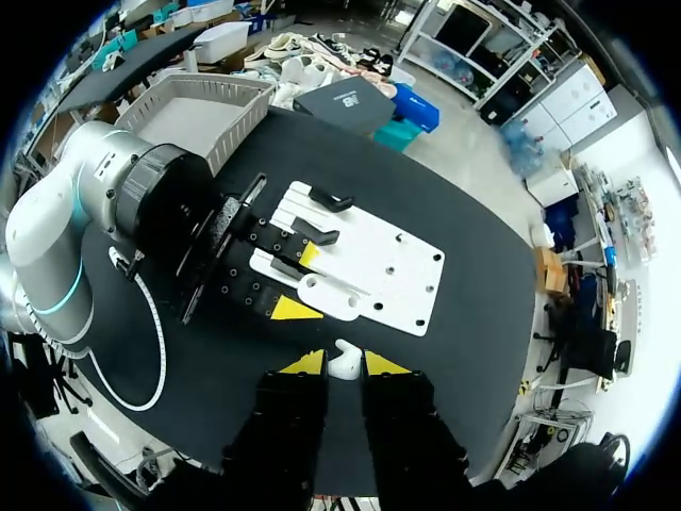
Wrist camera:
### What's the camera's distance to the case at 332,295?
164 mm

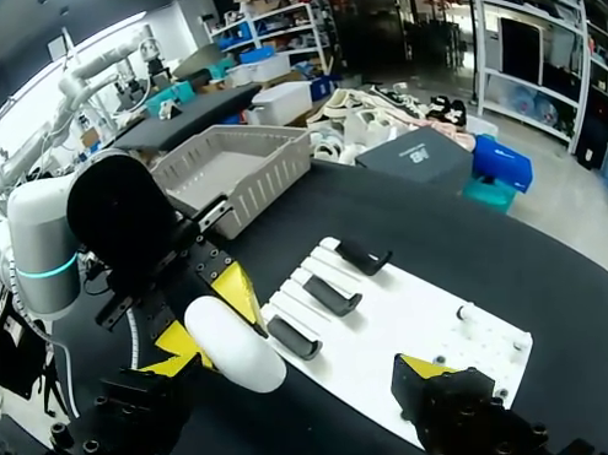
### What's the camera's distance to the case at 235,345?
91 mm

